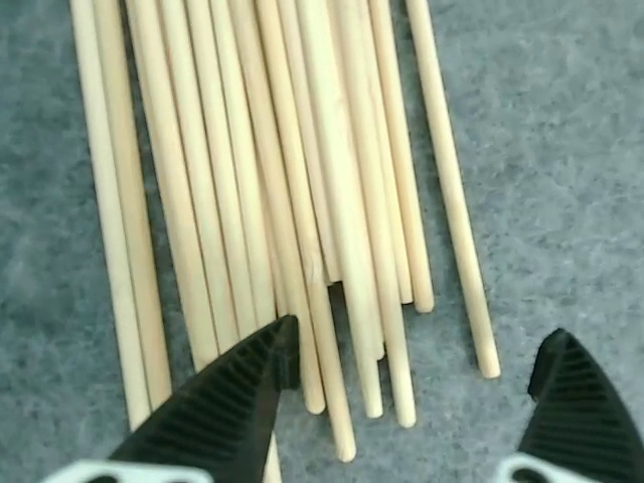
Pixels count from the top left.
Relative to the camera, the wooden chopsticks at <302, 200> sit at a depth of 11.7 cm.
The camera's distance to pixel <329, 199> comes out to 11.7 cm.
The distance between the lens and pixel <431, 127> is 12.6 cm.
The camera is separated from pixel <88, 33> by 11.3 cm.
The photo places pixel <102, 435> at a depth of 11.8 cm.
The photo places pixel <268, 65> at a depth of 11.7 cm.
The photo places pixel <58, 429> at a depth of 11.7 cm.
